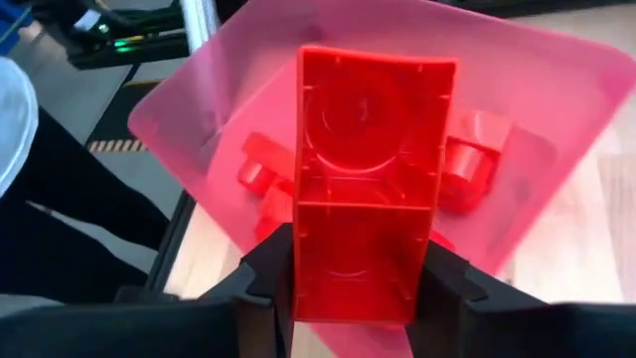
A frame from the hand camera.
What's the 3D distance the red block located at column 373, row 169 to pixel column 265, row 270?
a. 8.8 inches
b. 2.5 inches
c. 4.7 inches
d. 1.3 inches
d.
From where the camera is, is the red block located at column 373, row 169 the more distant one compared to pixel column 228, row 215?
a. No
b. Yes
a.
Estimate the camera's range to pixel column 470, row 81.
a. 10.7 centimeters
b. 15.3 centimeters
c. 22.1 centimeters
c.
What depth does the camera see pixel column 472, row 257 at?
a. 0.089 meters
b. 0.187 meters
b.
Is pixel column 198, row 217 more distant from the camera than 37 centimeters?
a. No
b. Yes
a.
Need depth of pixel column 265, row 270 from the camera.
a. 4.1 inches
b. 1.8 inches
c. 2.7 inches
c.
